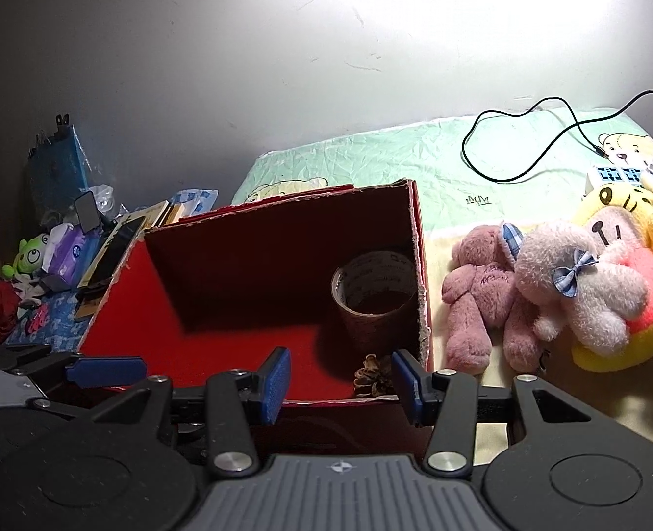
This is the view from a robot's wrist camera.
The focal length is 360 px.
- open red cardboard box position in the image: 122,302
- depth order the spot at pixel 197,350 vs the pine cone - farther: the spot at pixel 197,350
